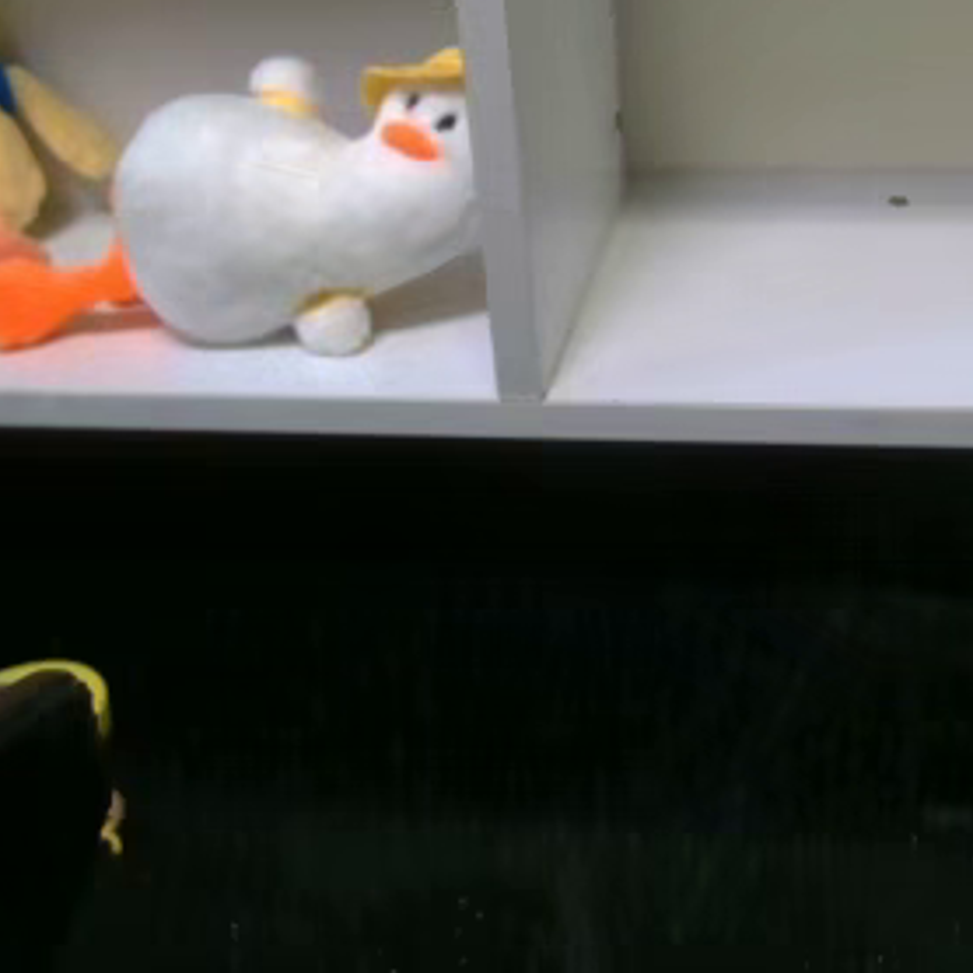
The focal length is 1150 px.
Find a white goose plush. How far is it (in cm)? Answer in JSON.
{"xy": [285, 218], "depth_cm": 33.1}
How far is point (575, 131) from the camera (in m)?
0.366
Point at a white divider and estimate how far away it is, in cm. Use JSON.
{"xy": [565, 166], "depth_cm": 35.3}
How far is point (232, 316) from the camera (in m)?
0.349
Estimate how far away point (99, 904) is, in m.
0.286
